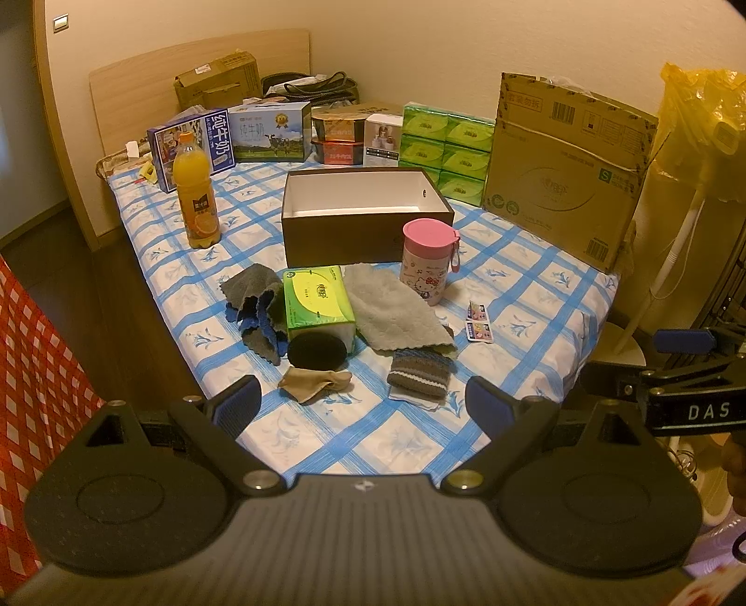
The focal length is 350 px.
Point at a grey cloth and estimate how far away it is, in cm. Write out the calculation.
Position in the image: (392, 316)
Opposite edges: (362, 334), (418, 294)
Size in pixels = sqrt((418 - 362)^2 + (334 - 294)^2) = 69 px
True size: about 11.7 cm
Distance from the camera = focal length * true size / size in pixels = 350 * 11.7 / 69 = 59.3 cm
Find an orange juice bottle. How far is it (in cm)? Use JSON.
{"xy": [192, 179], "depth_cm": 66.2}
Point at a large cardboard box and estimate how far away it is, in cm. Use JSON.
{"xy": [571, 154], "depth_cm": 65.1}
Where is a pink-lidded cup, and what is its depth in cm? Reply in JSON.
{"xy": [431, 240], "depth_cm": 56.2}
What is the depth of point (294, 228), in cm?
64.4
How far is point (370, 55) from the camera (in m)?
1.548
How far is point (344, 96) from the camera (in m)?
1.655
